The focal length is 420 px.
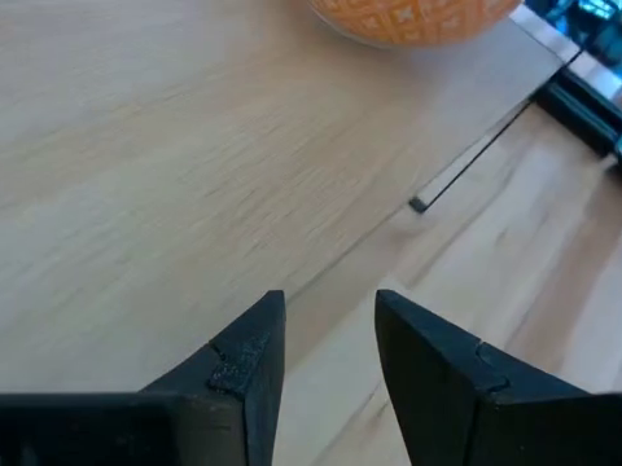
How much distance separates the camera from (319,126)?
0.372 meters

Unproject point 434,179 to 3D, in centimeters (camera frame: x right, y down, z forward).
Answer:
(11.0, -4.8, 38.1)

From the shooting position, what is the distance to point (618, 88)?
22.03 inches

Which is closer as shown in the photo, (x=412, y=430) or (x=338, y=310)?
(x=412, y=430)

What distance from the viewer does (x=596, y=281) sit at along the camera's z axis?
381 mm

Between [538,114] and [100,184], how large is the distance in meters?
0.467

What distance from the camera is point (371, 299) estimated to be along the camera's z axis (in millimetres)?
299

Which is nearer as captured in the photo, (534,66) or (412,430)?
(412,430)

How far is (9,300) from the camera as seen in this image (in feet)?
0.739

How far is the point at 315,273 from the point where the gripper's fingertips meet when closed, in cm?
18.6

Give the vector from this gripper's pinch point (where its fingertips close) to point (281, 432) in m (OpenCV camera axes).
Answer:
(-0.021, 0.094, 0.127)

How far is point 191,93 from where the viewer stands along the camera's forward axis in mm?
345

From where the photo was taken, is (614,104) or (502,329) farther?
(614,104)

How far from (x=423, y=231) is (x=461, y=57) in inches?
10.70

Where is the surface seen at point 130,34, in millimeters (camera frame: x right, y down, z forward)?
(-158, -174, 358)

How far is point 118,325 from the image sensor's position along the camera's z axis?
0.779ft

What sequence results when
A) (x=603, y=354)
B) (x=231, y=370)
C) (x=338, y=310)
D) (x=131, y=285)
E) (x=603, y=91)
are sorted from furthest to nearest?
(x=603, y=91) > (x=603, y=354) > (x=338, y=310) > (x=131, y=285) > (x=231, y=370)

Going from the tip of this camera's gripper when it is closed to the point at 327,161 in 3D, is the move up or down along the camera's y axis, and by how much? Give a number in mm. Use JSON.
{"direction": "up", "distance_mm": 80}

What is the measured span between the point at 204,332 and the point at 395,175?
0.702 ft

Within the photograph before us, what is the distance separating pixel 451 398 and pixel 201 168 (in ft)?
0.904

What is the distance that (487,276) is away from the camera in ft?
1.129

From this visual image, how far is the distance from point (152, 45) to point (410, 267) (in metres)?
0.288

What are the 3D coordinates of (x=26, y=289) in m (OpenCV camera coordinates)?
(-0.164, 0.032, 0.231)

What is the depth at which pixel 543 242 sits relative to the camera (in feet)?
1.263

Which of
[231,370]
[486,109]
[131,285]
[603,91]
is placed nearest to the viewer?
[231,370]

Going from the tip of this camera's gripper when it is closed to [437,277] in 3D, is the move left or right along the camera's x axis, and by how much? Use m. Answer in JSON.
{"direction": "right", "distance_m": 0.092}

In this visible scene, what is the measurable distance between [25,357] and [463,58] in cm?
51.6
